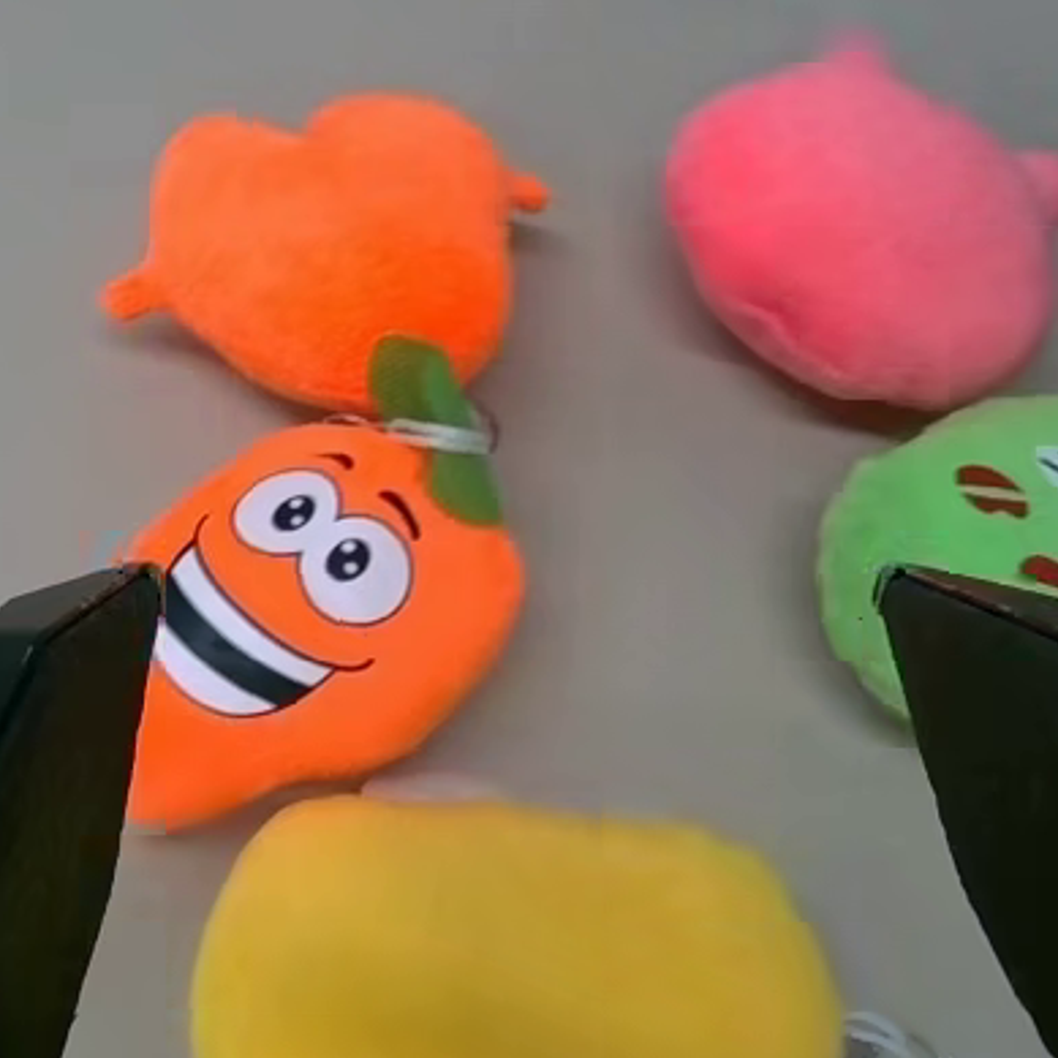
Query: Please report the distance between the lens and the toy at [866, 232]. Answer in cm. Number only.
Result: 24.1
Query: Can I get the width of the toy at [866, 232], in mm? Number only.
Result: 99
